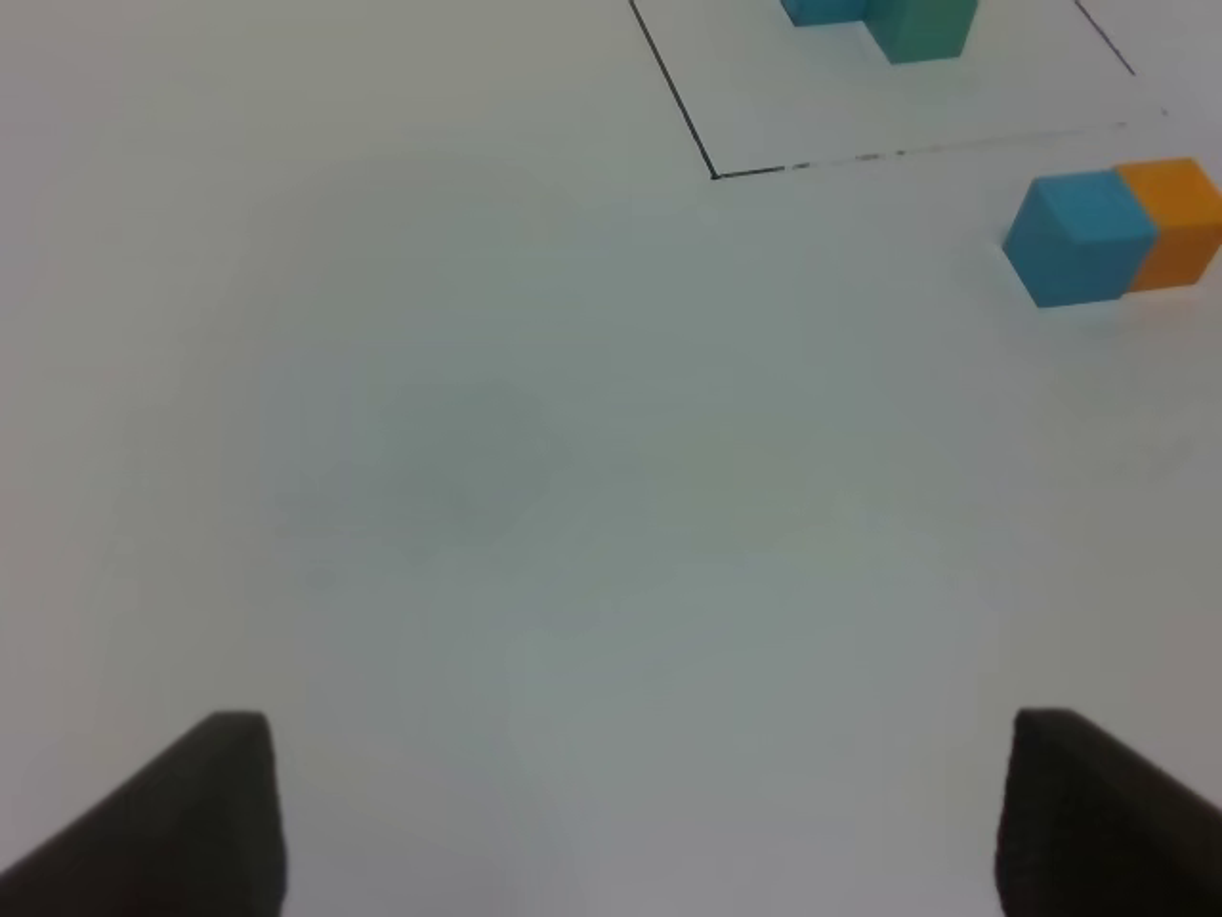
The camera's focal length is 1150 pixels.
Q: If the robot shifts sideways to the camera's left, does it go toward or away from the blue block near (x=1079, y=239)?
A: away from
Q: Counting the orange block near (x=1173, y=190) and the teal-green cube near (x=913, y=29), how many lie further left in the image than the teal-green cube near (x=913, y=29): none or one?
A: none
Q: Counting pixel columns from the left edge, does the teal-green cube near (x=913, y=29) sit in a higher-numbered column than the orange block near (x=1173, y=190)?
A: no
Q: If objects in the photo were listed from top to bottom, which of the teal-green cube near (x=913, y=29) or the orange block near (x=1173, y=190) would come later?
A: the orange block
